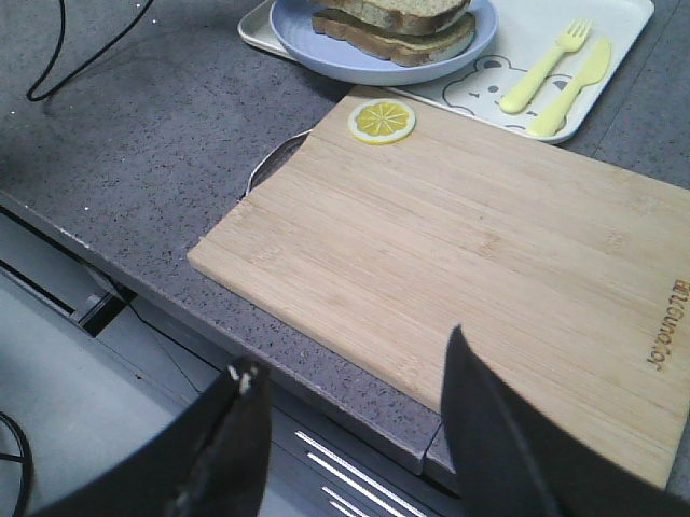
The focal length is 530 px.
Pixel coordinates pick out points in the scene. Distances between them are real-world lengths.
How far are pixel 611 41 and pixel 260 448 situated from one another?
0.566 meters

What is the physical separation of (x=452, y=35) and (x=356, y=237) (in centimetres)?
24.0

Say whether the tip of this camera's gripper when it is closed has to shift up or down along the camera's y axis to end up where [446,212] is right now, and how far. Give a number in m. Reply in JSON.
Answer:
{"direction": "up", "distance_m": 0.057}

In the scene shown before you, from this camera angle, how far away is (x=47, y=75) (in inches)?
23.04

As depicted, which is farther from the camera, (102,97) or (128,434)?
(128,434)

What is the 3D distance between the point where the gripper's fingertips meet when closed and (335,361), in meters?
0.238

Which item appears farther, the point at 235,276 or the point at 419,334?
the point at 235,276

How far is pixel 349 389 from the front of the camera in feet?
1.110

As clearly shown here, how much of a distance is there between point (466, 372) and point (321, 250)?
29.2cm

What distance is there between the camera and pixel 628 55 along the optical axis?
0.521 metres

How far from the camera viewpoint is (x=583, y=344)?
12.81 inches

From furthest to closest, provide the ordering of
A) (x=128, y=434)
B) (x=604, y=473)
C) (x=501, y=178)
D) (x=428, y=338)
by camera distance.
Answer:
1. (x=128, y=434)
2. (x=501, y=178)
3. (x=428, y=338)
4. (x=604, y=473)

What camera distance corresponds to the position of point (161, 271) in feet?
1.341

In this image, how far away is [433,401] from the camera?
1.035ft

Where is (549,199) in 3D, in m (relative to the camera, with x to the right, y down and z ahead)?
(0.155, -0.034, 0.398)

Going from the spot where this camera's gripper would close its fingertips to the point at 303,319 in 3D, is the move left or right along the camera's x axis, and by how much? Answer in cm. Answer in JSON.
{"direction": "left", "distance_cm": 2.9}

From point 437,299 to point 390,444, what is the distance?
0.315 feet

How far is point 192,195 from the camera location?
0.456 metres

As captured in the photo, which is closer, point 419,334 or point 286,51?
point 419,334

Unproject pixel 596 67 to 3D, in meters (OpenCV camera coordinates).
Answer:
(0.239, -0.168, 0.502)

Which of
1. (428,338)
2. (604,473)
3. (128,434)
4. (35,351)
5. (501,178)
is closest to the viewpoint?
(604,473)

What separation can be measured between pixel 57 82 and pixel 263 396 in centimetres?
59.4

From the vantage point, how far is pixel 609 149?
44.7cm

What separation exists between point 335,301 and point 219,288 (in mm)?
93

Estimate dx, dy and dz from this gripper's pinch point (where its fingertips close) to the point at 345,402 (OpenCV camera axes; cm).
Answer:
(-0.1, 6.6, 21.8)

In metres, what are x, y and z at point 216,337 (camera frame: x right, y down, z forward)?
(-0.091, 0.067, 0.387)

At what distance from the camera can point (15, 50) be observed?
626 millimetres
